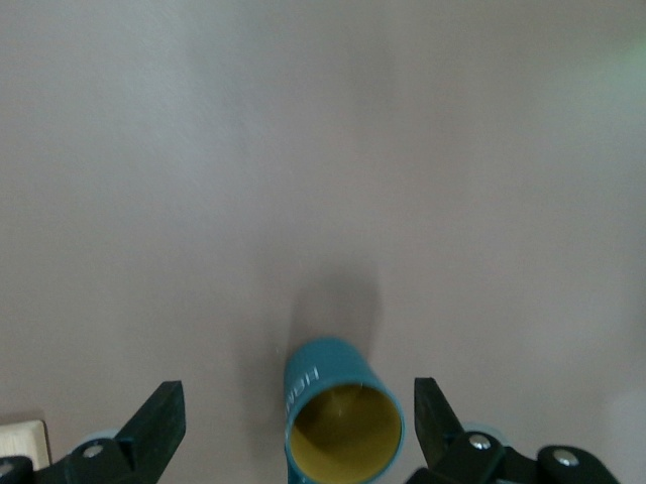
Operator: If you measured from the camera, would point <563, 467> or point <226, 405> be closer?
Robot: Point <563, 467>.
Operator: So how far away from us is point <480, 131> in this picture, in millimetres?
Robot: 356 mm.
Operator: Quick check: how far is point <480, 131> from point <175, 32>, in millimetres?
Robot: 274 mm.
